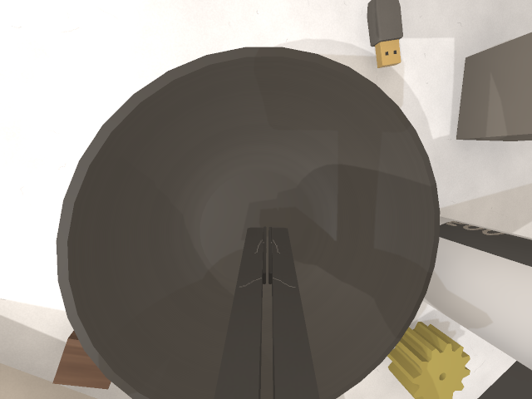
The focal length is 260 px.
tool tip to pixel (289, 178) along axis (meters) = 0.034
the gear L/R of the jaws = right
the plug along-axis offset from fingertips (meters) = 0.076
lateral correction for the plug = right
